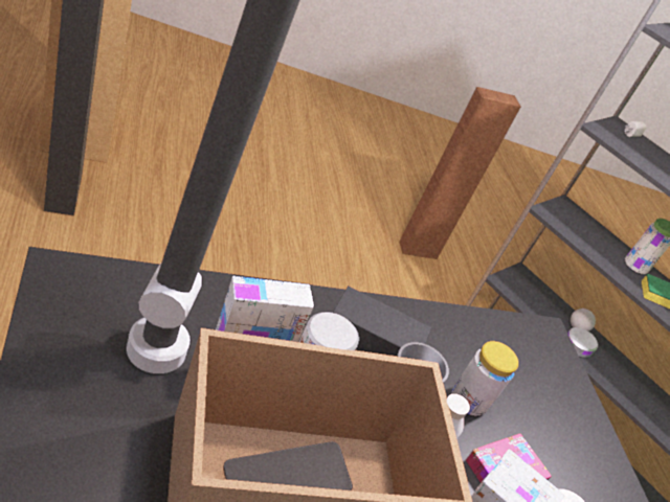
<question>For the spot at column 375, row 483 and the spot at column 251, row 85, which is farther from the camera?
A: the spot at column 251, row 85
B: the spot at column 375, row 483</question>
<answer>B</answer>
<question>Tell me the distance from the viewpoint to the phone at pixel column 293, row 468.
A: 893mm
B: 1723mm
C: 463mm</question>
<answer>A</answer>
<question>Distance of the jar at pixel column 486, row 377 from the lens?
A: 296mm
B: 561mm
C: 1062mm
D: 156mm</question>
<answer>C</answer>
<question>Which one is closer to the lens, the spot at column 626, row 464 or the spot at column 148, row 97, in this image?
A: the spot at column 148, row 97
B: the spot at column 626, row 464</question>
<answer>B</answer>
